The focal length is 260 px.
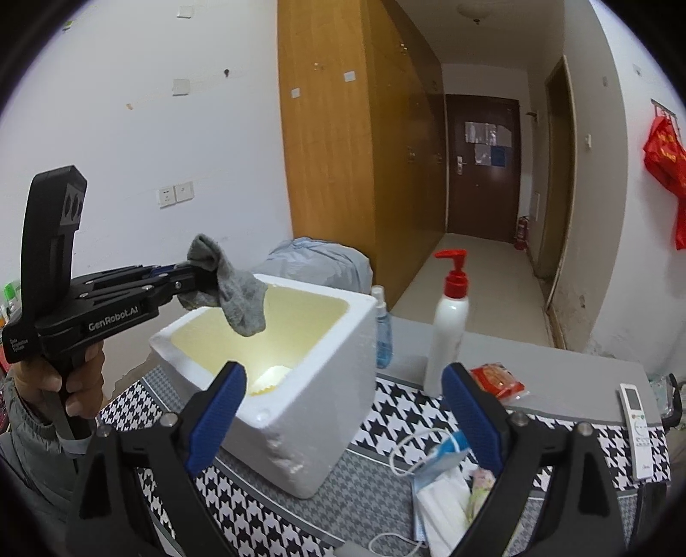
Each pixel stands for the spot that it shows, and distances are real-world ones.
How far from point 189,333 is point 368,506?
0.859 ft

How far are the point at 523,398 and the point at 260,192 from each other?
148.2 centimetres

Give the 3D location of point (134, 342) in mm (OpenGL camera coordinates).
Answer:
(-925, -223, -878)

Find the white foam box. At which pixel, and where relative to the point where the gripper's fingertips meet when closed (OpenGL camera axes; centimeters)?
(325, 386), offset (-1.5, -3.5, -6.1)

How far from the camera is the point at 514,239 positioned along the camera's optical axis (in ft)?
9.77

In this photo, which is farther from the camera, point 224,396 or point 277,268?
point 277,268

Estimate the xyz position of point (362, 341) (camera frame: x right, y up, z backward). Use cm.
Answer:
(1.8, -4.7, -24.2)

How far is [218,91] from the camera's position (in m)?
0.91

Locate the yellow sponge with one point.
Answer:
[268, 379]

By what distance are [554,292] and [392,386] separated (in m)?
1.96

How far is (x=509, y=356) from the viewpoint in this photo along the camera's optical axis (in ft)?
1.21

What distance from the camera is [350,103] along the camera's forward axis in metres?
1.10

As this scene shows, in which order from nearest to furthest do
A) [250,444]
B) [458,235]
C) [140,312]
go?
[140,312], [250,444], [458,235]

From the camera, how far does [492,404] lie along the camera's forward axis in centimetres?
7.6

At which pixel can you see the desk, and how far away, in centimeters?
[556,372], 31.3 centimeters

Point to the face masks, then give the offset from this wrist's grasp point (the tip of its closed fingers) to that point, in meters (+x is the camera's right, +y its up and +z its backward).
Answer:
(442, 484), offset (0.091, -0.144, -0.055)

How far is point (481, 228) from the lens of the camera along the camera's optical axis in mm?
3246

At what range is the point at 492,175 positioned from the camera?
284.4 centimetres

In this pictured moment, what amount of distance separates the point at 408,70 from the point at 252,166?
142.6cm

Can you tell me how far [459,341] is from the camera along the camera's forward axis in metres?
0.29

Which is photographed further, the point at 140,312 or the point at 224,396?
the point at 140,312

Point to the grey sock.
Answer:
(234,286)
